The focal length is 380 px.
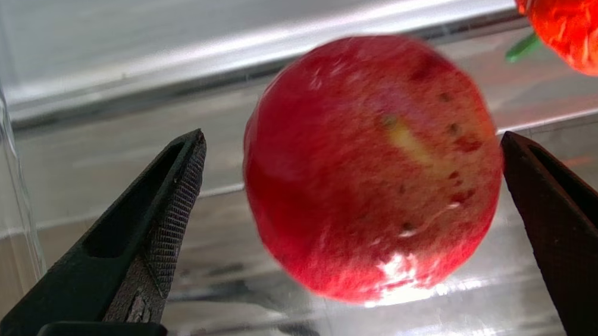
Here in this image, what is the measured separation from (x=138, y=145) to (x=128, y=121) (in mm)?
16

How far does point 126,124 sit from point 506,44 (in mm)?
223

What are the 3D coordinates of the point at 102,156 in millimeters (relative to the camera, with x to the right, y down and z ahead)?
(-118, -7, 238)

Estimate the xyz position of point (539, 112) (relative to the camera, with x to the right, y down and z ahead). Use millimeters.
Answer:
(137, -32, 209)

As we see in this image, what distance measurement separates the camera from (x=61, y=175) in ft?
0.79

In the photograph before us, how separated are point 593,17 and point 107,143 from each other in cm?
24.2

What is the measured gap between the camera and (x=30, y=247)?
250mm

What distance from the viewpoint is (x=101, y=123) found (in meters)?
0.24

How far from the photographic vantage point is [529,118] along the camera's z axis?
0.21 meters

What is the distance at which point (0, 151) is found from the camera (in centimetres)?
24.7

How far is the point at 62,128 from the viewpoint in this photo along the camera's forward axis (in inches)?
9.43

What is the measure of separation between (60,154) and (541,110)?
0.939 ft

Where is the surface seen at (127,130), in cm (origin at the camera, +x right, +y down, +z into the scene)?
(-10.2, -2.3, 23.4)

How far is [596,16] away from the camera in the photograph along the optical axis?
0.10 metres

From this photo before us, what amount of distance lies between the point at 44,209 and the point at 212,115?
0.12m

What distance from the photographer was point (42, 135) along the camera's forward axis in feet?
0.80

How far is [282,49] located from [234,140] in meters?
0.06

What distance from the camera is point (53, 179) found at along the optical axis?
0.24 m
